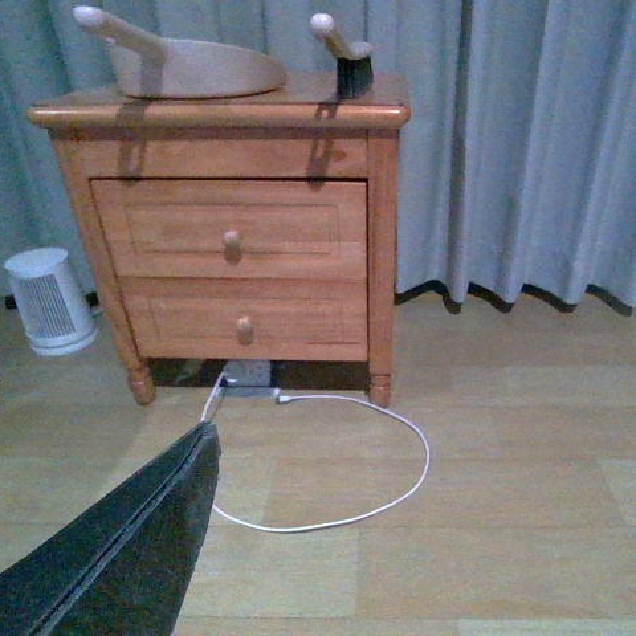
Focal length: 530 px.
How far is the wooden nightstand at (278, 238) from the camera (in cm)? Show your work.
Actual size ≈ 44.9 cm
Opposite edges: (82, 237), (394, 239)
Size in pixels = sqrt((394 - 82)^2 + (239 - 237)^2) = 312 px
Distance from the camera = focal length * actual size / size in pixels = 530 * 44.9 / 312 = 76.3 cm
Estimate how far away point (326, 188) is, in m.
0.710
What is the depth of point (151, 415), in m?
0.920
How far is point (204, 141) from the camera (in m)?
0.680
